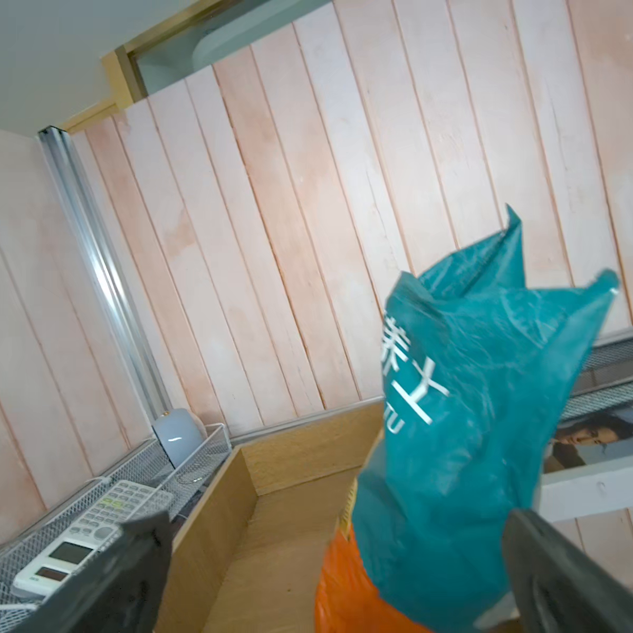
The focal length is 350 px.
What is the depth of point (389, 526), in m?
0.182
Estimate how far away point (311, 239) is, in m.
0.569
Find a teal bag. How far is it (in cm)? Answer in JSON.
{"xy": [485, 344], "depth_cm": 15.1}
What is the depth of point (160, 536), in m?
0.084
